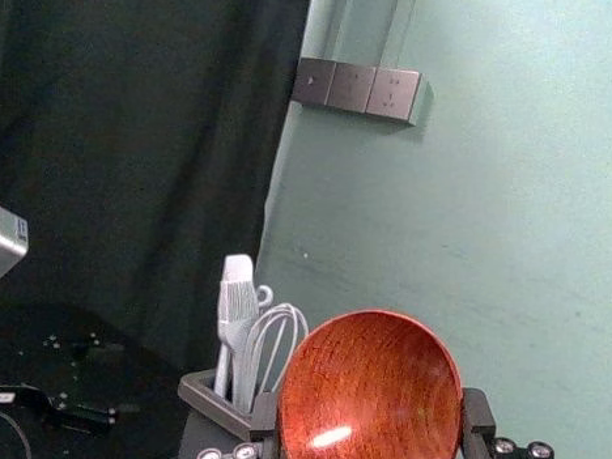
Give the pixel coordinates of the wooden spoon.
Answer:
(370, 408)

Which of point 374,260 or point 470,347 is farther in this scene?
point 374,260

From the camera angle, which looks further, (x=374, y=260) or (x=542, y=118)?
(x=374, y=260)

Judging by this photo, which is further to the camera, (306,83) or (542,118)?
(306,83)

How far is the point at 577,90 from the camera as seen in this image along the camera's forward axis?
756 mm

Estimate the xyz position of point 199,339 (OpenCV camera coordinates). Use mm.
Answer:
(-213, 221, 1052)

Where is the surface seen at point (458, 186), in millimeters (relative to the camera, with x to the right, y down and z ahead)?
(258, -73, 857)

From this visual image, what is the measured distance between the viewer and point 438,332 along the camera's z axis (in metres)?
0.869

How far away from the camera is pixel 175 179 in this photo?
36.97 inches

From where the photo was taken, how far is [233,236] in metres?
1.030

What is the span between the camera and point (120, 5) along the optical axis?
788mm

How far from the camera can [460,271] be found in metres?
0.852

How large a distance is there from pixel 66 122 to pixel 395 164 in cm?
54.4

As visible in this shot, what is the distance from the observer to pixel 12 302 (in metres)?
0.840

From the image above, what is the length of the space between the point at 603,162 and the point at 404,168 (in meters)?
0.319

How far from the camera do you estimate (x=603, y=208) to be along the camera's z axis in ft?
2.408

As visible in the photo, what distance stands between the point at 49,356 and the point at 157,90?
1.726ft

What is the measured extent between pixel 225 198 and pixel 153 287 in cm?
21.5
